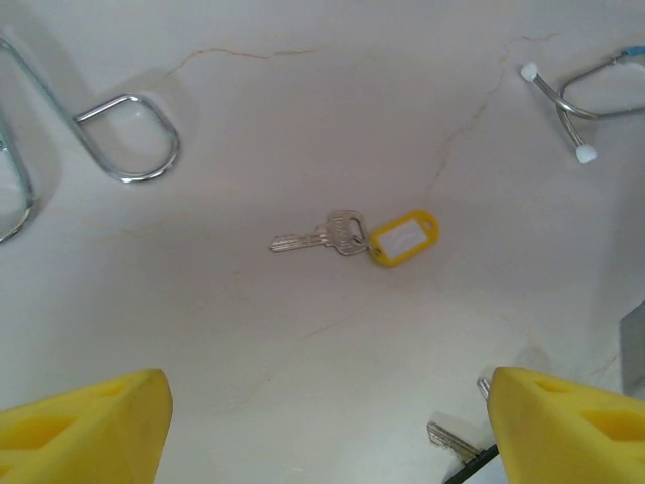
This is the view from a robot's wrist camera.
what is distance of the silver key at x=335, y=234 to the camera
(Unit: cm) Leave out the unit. 21
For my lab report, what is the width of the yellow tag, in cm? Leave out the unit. 2
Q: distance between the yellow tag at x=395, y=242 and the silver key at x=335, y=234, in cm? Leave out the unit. 3
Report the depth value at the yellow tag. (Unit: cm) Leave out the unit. 22
